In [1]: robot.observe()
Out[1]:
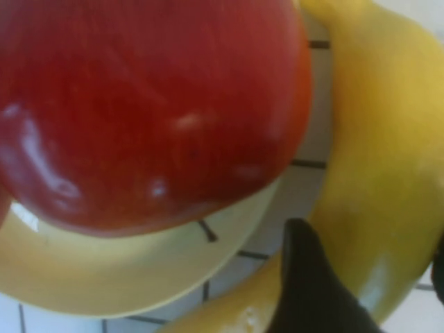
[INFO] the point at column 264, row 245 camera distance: 7 in
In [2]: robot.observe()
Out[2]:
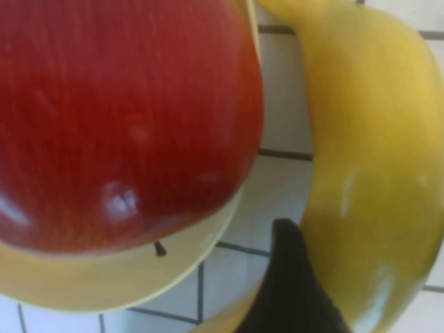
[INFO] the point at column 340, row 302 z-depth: 4 in
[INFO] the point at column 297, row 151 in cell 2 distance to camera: 6 in
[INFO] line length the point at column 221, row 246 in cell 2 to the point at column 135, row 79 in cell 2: 5 in
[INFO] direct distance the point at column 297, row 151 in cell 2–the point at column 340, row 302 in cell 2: 3 in
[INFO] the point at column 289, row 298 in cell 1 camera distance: 3 in
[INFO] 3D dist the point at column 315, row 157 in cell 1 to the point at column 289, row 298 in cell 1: 4 in
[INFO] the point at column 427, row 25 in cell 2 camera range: 5 in
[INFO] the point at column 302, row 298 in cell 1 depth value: 3 in
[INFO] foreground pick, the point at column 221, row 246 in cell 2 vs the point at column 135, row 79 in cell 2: the point at column 135, row 79 in cell 2
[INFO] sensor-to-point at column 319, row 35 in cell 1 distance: 6 in
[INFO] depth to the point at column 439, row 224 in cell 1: 4 in
